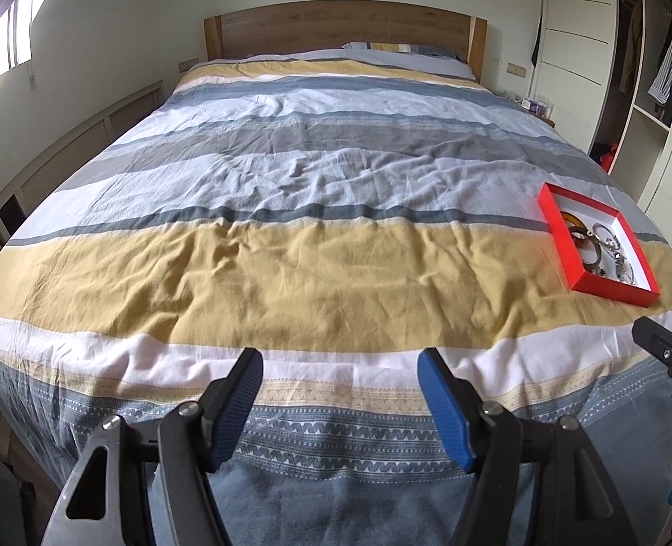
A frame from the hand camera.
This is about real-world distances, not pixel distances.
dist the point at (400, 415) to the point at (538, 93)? ~237.2 cm
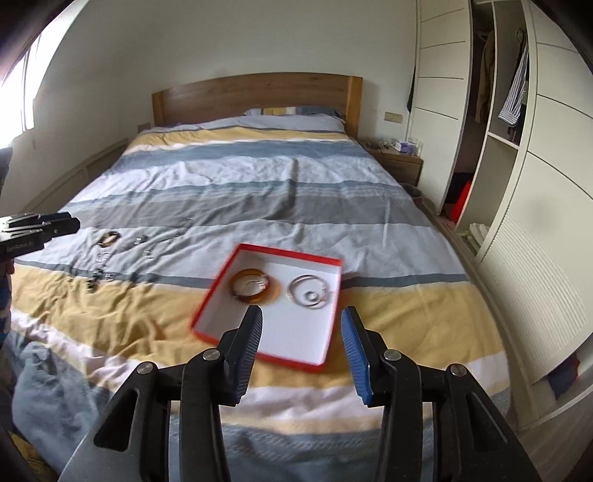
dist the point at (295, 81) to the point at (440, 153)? ~123.1 cm
